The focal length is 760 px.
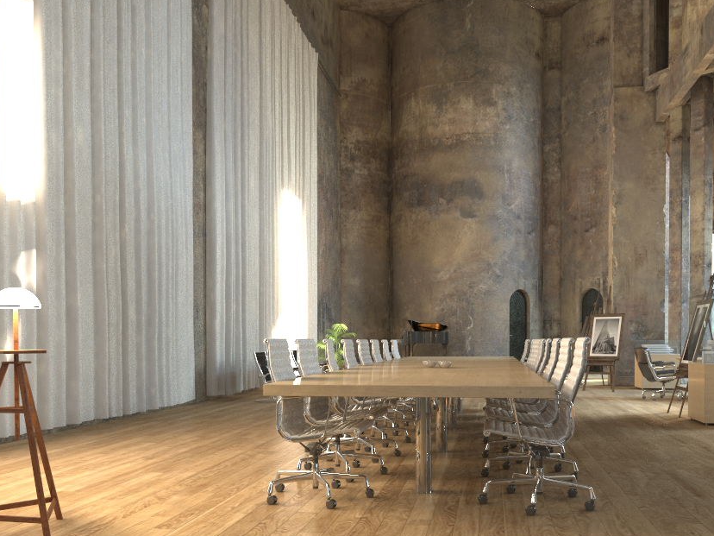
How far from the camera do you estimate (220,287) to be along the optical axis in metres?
13.1

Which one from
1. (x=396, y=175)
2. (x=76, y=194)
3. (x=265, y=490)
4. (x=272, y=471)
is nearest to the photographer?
(x=265, y=490)

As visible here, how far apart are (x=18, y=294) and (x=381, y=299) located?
2158cm

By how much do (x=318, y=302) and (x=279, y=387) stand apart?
17068 mm

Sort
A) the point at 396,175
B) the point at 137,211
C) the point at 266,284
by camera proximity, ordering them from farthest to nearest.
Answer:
the point at 396,175, the point at 266,284, the point at 137,211

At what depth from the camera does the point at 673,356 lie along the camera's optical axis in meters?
15.1

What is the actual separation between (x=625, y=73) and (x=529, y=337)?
9481mm

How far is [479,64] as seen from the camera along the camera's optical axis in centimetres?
2417

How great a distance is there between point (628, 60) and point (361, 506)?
1511cm

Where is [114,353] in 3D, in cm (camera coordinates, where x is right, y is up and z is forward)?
(-301, -106, 936)

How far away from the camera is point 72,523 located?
13.3 feet

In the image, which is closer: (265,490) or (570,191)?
(265,490)

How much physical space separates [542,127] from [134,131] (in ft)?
58.6

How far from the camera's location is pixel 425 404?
16.1 ft

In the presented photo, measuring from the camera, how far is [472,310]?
23444 mm

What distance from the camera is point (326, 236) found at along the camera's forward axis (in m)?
22.5

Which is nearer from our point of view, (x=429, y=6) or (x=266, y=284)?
(x=266, y=284)

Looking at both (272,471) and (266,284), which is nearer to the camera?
(272,471)

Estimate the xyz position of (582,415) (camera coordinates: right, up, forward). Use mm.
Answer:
(3012, -1962, 9931)

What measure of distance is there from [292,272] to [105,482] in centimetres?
1247

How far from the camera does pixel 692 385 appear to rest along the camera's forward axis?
926 centimetres

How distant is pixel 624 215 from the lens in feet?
54.7

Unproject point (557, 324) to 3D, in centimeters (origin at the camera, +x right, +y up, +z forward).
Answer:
(660, -185, 2485)
